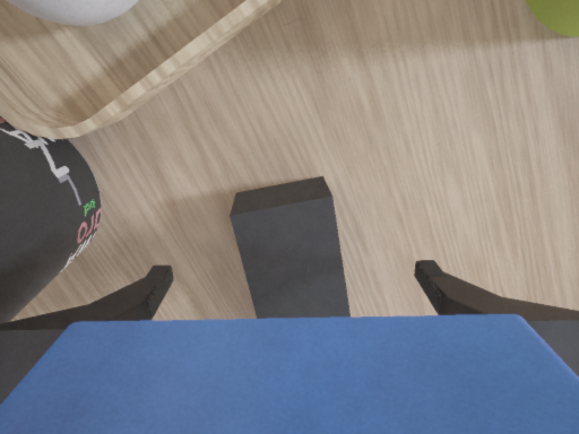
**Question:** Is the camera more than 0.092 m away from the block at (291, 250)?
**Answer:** Yes

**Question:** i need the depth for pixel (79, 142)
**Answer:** About 0.164 m

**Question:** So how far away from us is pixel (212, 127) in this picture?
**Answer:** About 0.164 m

